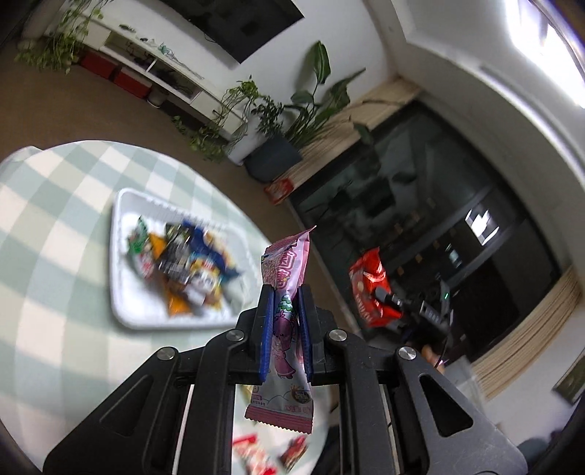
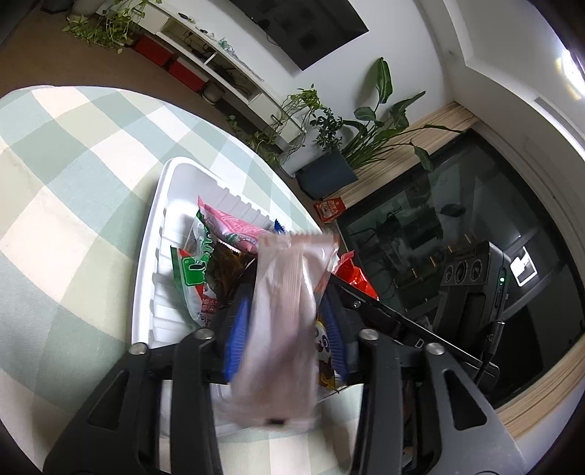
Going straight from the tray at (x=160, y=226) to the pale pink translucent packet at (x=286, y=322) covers 0.3 feet.
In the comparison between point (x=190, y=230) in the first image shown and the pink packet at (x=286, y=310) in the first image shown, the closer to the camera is the pink packet at (x=286, y=310) in the first image shown.
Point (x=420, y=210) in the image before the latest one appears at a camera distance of 7.7 feet.
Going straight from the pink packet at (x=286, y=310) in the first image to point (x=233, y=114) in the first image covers 7.2 feet.
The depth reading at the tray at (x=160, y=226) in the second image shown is 0.4 feet.
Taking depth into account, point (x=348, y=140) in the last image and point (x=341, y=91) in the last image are 2.0 feet apart.
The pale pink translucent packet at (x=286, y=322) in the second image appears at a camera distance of 0.3 feet.
